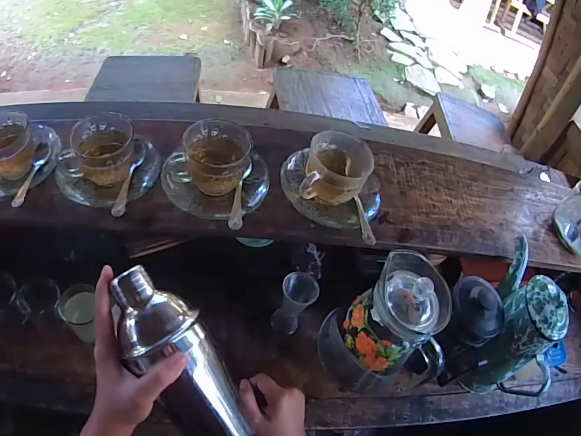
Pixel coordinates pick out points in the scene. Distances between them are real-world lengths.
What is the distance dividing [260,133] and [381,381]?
393mm

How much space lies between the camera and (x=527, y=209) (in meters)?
0.66

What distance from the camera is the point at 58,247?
56.7cm

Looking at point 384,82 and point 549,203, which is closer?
point 549,203

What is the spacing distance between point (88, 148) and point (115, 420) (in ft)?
1.11

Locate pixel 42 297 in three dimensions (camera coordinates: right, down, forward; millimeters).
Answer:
(-357, 112, 497)

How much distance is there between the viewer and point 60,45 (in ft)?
9.64

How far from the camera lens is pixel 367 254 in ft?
2.16

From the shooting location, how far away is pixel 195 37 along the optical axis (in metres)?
3.17

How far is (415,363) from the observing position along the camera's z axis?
565mm

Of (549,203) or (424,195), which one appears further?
(549,203)

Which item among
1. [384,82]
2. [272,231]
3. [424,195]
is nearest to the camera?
[272,231]

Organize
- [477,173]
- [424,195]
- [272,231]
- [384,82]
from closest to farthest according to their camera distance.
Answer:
[272,231] < [424,195] < [477,173] < [384,82]

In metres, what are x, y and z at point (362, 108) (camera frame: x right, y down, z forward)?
(0.225, -0.323, 1.168)

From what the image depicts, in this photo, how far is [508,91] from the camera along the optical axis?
11.203ft

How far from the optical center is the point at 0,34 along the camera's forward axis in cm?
303.0

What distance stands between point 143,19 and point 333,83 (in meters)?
3.11

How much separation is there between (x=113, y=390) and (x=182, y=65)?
3.407ft

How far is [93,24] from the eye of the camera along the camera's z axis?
10.539ft

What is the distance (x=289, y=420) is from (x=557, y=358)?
0.49 m

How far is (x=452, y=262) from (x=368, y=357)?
355 mm

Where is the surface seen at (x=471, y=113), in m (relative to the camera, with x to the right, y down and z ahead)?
(0.670, -0.381, 1.332)
